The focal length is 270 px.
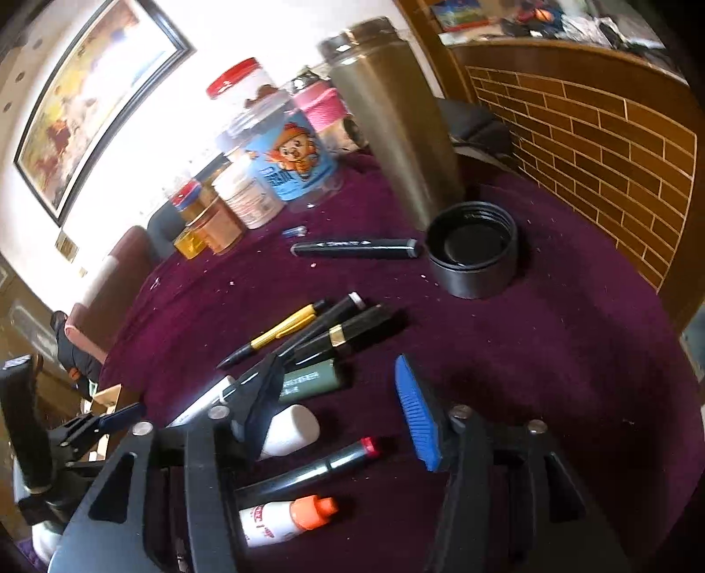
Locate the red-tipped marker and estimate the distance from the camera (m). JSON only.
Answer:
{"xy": [309, 472], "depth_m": 0.128}

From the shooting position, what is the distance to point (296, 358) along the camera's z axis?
0.618ft

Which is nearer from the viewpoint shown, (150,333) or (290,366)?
(290,366)

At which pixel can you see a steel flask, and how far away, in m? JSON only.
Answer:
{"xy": [392, 132], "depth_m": 0.169}

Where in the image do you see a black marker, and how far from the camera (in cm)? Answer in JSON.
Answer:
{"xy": [357, 249], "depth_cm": 24.0}

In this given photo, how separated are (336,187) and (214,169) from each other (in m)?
1.313

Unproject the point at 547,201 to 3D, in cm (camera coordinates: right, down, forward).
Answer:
(15.8, -6.6, 15.2)

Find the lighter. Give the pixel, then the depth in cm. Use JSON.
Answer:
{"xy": [309, 384], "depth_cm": 17.1}

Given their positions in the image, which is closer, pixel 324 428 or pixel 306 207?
pixel 324 428

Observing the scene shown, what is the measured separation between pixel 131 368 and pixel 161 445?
0.479 metres

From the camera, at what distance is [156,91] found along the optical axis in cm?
104.5

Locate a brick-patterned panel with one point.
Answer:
[595,146]

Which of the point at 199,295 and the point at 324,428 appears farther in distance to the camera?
the point at 199,295

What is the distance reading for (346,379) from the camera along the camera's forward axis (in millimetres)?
175

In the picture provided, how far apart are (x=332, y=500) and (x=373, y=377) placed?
0.082m

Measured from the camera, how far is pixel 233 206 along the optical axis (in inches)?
15.83

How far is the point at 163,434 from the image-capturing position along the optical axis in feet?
0.211

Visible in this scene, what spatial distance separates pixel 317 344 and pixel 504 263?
0.133 meters

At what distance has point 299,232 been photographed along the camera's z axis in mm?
329

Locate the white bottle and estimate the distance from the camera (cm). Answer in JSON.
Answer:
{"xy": [291, 430], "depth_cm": 14.0}

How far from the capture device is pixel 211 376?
25.1 cm

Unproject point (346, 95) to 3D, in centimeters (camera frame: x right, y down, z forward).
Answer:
(0.6, -14.2, 16.3)

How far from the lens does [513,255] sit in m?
0.141
